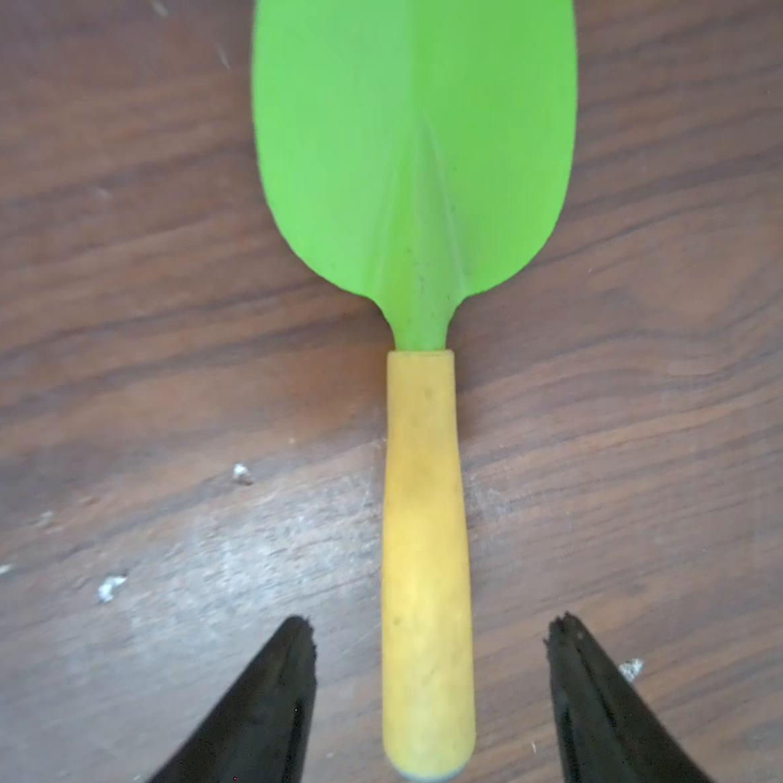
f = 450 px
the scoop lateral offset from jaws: left 3 millimeters
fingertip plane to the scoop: 56 millimeters
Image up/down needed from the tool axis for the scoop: up
